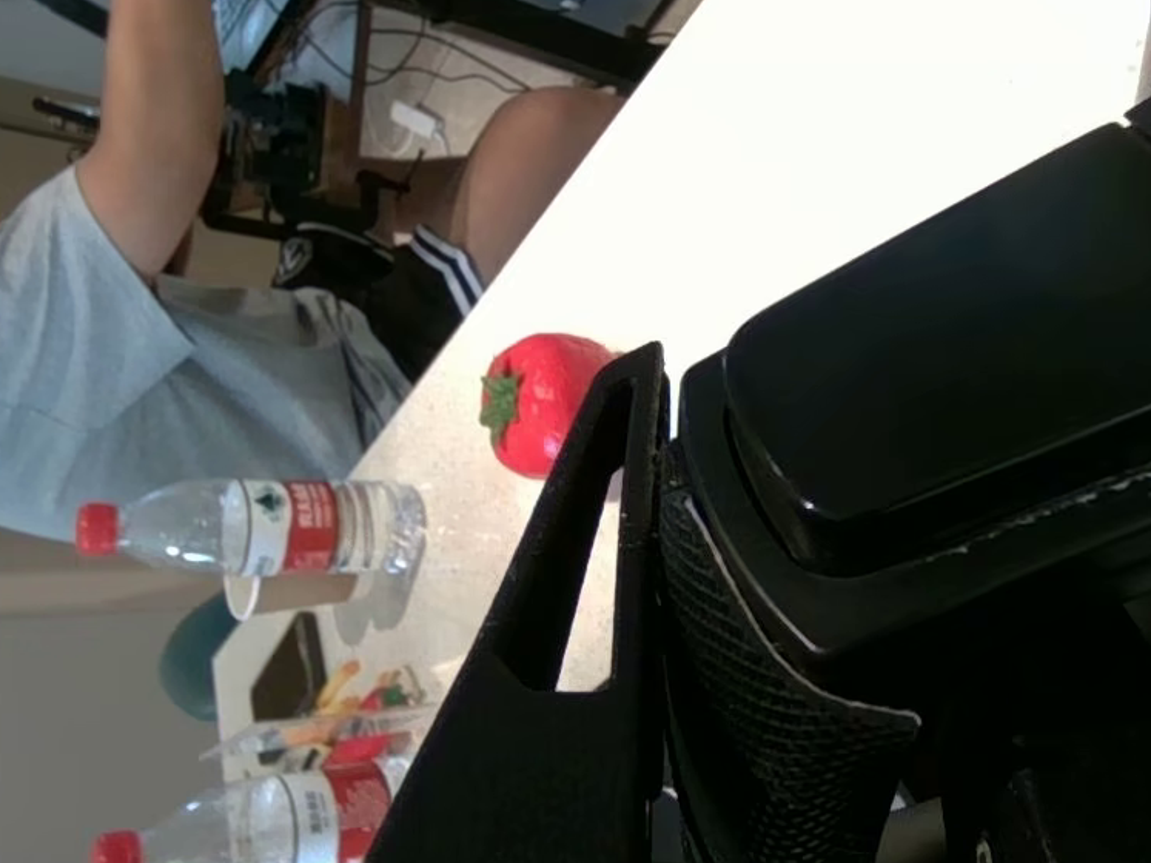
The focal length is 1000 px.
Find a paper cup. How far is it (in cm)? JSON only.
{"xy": [291, 592], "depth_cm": 70.8}
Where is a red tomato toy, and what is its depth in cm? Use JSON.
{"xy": [538, 379], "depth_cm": 41.8}
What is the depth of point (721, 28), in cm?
46.6
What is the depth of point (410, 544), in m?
0.696
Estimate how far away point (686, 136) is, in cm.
48.5
